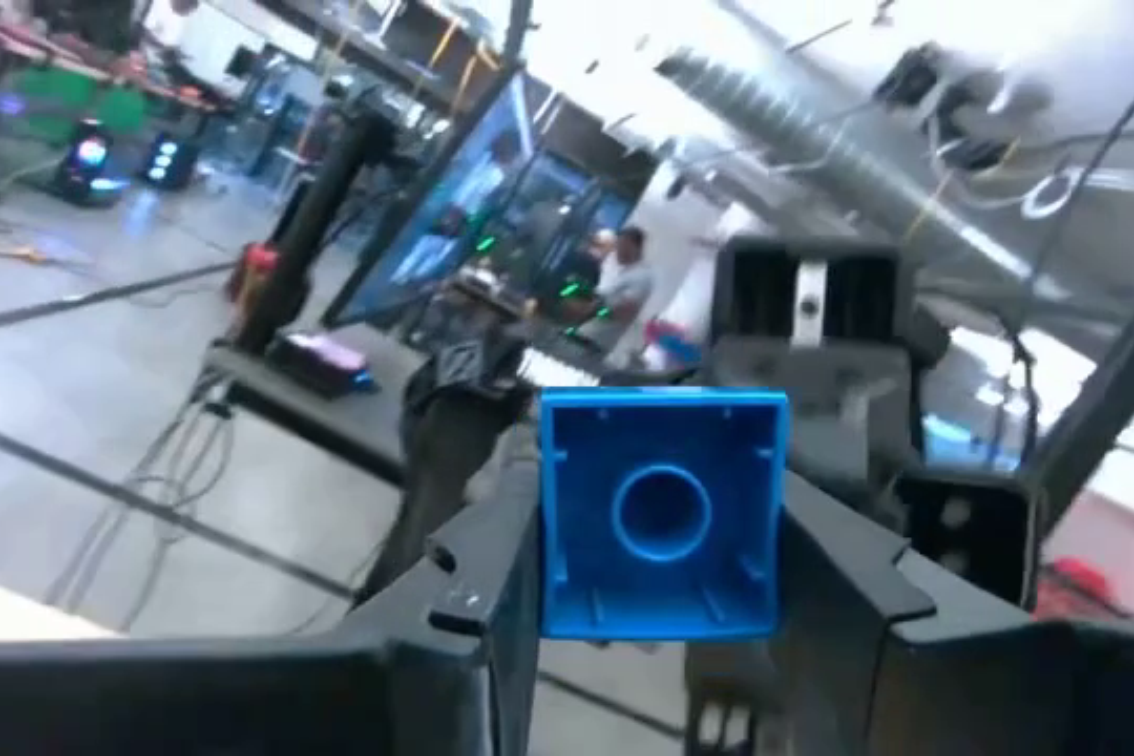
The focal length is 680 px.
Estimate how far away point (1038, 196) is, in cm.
363.0
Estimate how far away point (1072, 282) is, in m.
3.72
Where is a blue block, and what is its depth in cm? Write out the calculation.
Pixel: (662, 454)
Edge pixels: (664, 389), (664, 639)
Apparent size = 639 − 389 = 250 px
True size ≈ 3.1 cm
Distance = focal length × true size / apparent size = 680 × 3.1 / 250 = 8.4 cm
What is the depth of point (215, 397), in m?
0.96
